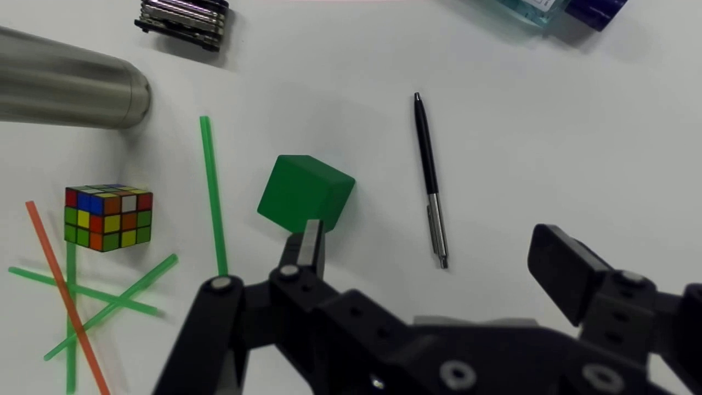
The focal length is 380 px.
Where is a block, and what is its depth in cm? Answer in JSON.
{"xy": [299, 191], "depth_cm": 27.5}
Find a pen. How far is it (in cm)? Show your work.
Position in the image: (426, 148)
Edge pixels: (416, 93), (443, 268)
Apparent span = sqrt((443 - 416)**2 + (268 - 93)**2) = 177 px
True span ~ 13.6 cm
Depth = focal length * true span / apparent span = 380 * 13.6 / 177 = 29.2 cm
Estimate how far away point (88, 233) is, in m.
0.355
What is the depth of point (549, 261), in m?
0.147
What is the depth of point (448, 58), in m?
0.278
